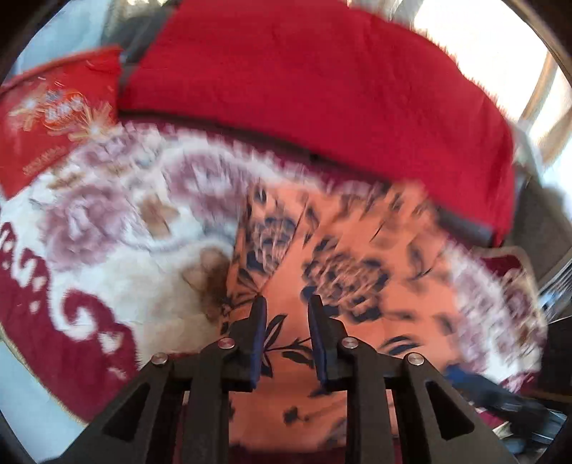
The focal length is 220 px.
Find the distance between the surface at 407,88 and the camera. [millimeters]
about 394 mm

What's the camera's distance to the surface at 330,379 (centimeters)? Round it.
about 6 cm

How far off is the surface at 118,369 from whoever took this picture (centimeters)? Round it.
about 11 cm

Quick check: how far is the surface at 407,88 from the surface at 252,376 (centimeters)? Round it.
about 64 cm

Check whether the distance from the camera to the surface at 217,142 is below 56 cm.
yes

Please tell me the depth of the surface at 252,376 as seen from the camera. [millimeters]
about 65 mm

